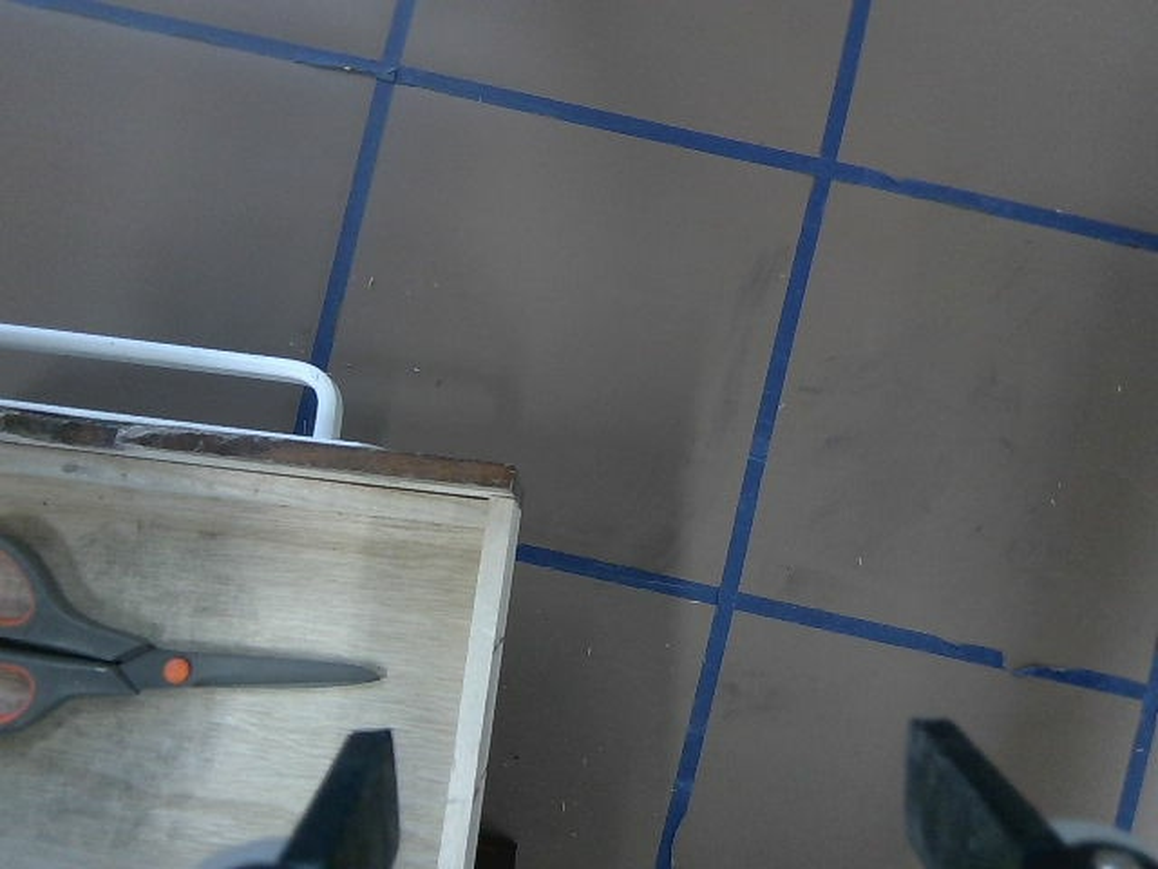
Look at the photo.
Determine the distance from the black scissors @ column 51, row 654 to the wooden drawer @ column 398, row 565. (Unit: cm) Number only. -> 14
